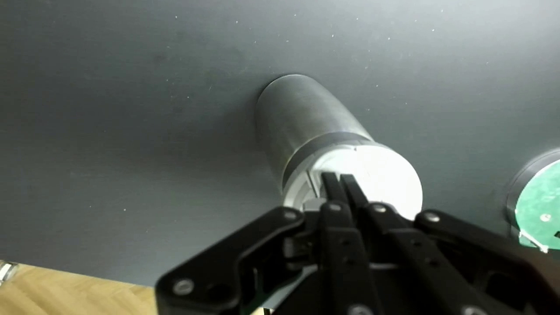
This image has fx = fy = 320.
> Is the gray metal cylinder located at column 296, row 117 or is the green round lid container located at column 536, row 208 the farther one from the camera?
The green round lid container.
